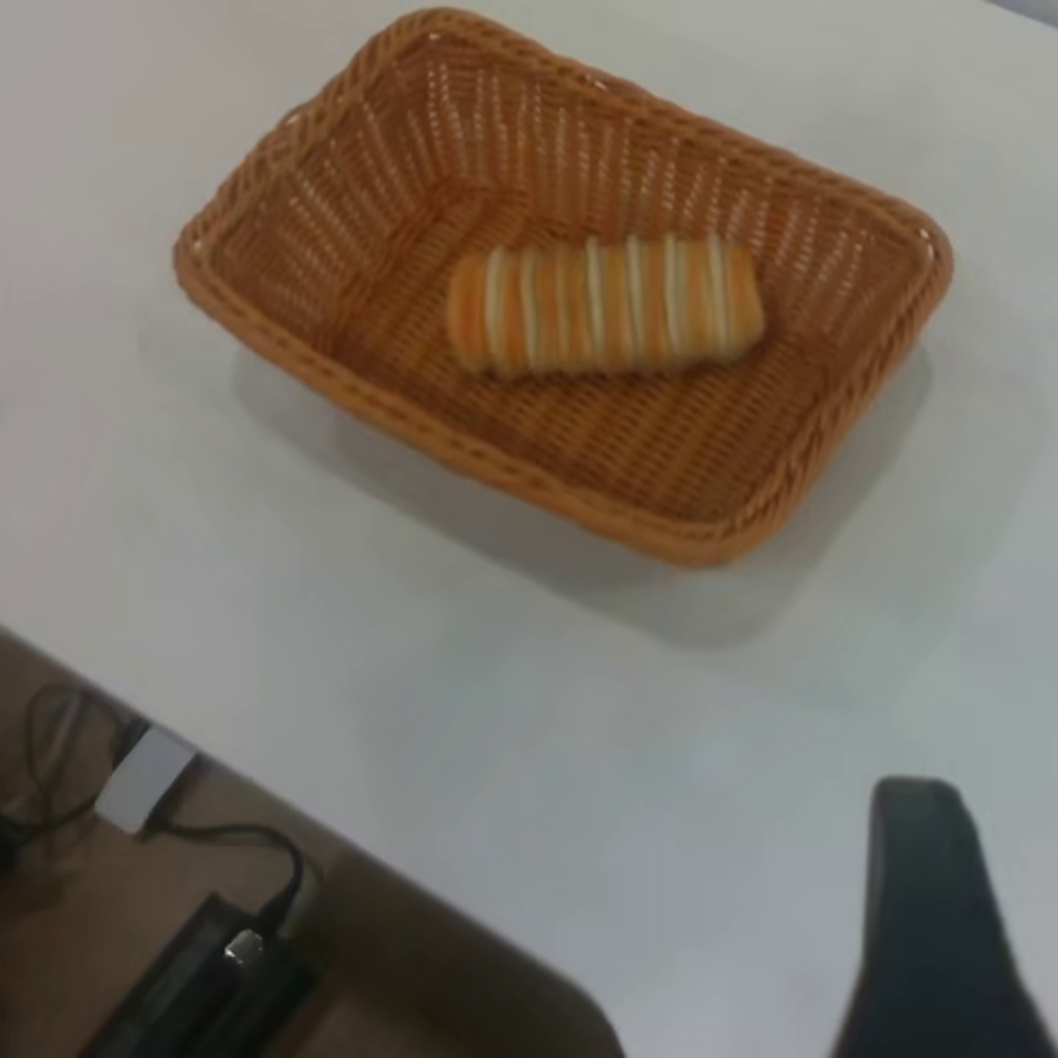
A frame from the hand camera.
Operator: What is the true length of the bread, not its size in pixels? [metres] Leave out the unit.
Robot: 0.142
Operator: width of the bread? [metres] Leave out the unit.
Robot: 0.060
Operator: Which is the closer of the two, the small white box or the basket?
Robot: basket
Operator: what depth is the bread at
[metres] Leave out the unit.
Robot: 0.600
